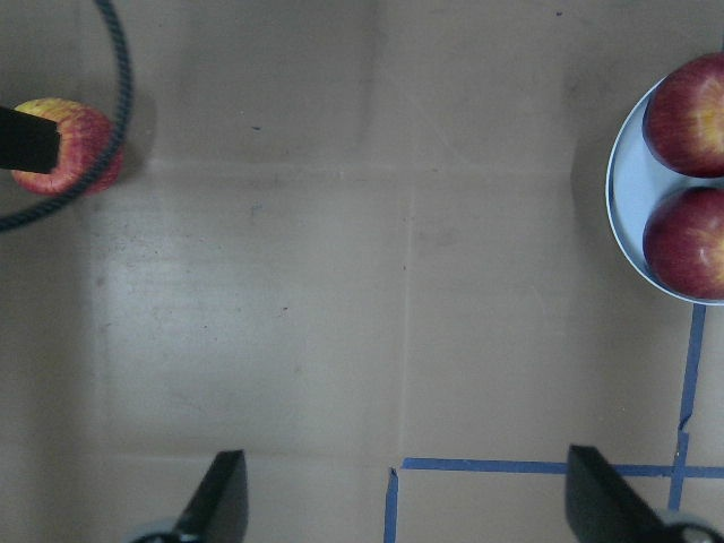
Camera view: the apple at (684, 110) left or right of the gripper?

Right, no doubt.

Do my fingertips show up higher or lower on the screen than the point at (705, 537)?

The fingertips are higher in the image.

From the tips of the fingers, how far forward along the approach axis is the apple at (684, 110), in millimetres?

It's 179 mm.

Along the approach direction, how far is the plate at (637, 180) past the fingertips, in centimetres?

Looks like 23.9 cm.

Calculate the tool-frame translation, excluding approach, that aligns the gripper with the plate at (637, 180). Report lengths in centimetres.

Go 19.1 cm to the right and 10.5 cm up.

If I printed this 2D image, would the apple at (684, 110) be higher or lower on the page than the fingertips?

The apple at (684, 110) is higher in the 2D image.

